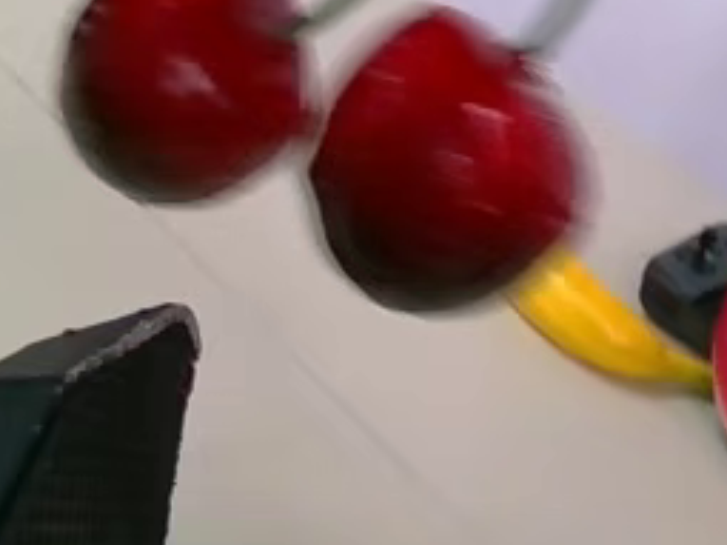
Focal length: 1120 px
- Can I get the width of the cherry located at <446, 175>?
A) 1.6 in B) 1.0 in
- B) 1.0 in
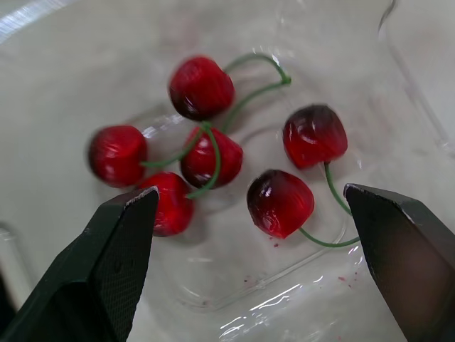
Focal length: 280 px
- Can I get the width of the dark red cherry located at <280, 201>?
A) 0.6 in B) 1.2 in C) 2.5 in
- B) 1.2 in
